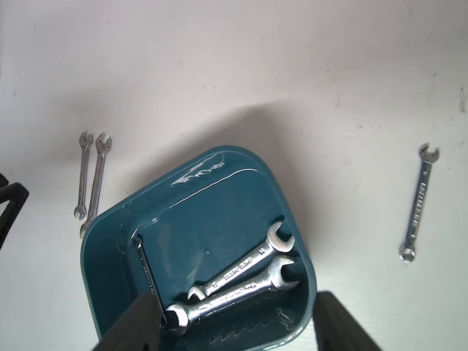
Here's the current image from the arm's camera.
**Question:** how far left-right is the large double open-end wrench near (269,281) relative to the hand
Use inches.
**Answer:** Something like 1.4 in right.

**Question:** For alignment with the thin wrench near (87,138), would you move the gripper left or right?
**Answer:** Easy: left.

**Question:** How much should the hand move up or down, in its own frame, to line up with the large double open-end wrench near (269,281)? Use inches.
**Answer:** Move 5.6 in down.

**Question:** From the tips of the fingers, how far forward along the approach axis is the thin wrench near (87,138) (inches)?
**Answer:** That'd be 11.5 in.

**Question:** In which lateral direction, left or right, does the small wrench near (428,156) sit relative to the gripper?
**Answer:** That's right.

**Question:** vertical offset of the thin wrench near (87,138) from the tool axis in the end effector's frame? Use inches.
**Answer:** Move the gripper 2.3 in down.

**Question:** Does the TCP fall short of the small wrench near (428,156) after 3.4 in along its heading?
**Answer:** Yes

